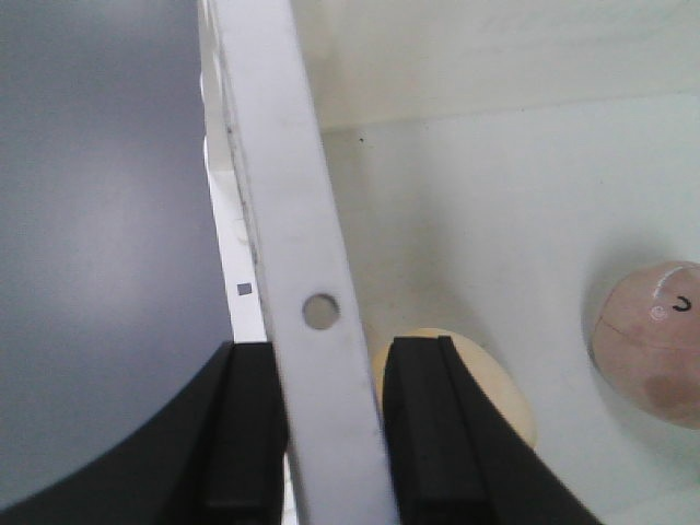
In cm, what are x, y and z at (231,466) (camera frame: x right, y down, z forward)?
(-1.5, 3.2, 7.7)

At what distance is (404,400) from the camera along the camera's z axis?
0.284 feet

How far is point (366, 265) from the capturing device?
12.86 inches

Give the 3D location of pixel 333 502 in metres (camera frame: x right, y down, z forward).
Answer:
(-0.001, 0.039, 0.080)

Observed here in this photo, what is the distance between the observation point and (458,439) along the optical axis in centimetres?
7.8

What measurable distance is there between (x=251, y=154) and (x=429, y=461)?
0.185ft

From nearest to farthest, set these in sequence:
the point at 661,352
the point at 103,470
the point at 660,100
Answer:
1. the point at 103,470
2. the point at 661,352
3. the point at 660,100

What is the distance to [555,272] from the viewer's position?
1.135 ft

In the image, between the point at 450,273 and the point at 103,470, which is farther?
the point at 450,273

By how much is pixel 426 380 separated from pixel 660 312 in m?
0.25

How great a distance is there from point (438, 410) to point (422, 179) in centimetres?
26.9

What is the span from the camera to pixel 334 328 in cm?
8.8

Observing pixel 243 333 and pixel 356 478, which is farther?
pixel 243 333

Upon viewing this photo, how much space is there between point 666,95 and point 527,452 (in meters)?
0.40

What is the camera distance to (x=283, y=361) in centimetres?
8.7

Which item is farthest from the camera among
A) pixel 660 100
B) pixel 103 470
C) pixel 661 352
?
pixel 660 100

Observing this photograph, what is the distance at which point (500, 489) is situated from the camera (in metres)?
0.07

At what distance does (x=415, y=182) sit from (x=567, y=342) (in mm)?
137

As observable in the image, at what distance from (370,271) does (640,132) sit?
0.730ft

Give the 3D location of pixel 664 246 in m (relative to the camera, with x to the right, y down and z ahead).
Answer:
(0.220, 0.006, 0.366)

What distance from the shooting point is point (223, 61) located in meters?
0.10

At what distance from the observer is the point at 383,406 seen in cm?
10.4

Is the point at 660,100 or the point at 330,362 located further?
the point at 660,100
